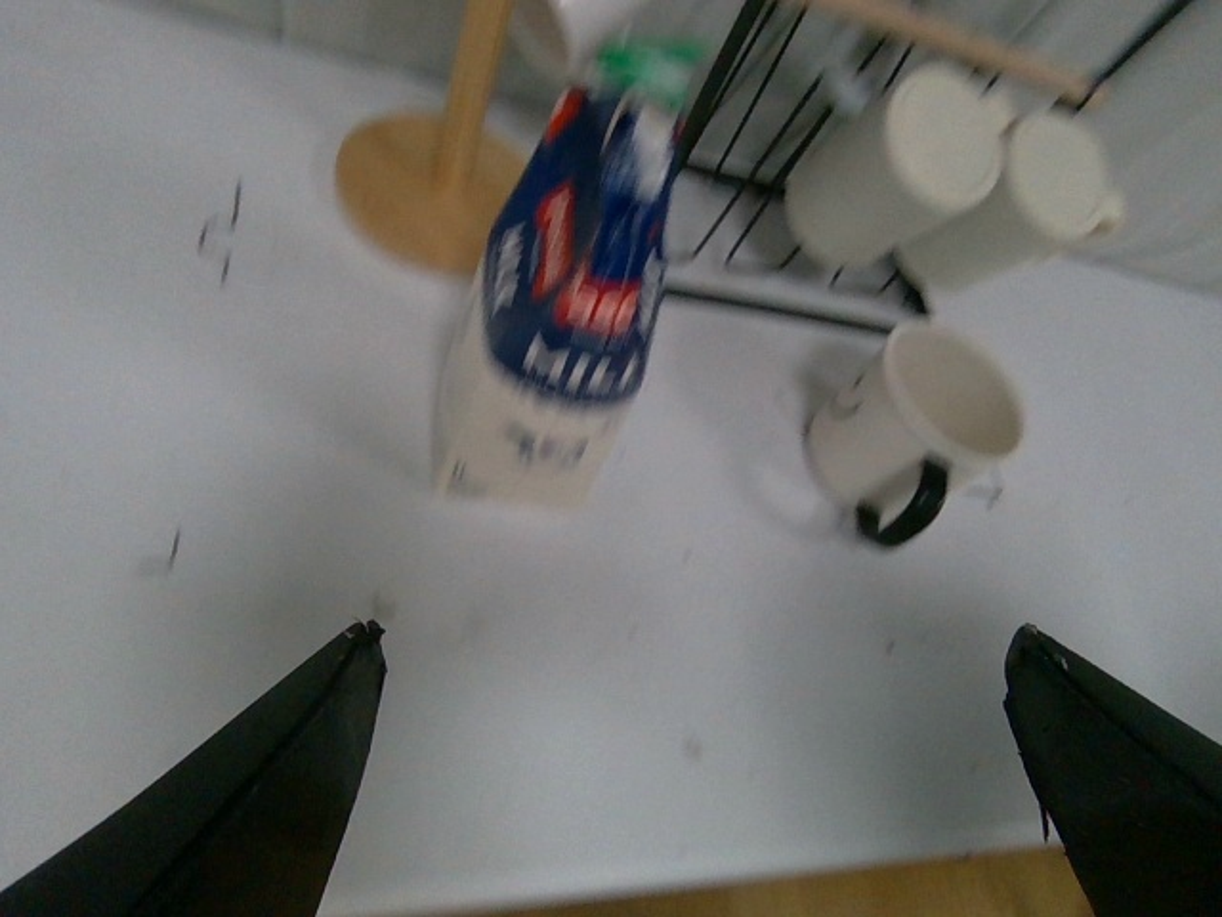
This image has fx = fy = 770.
In the real world, the longest dimension of the cup is about 12 cm.
The breadth of the cup is about 8 cm.
The nearer to the camera, of the cup and the milk, is the milk.
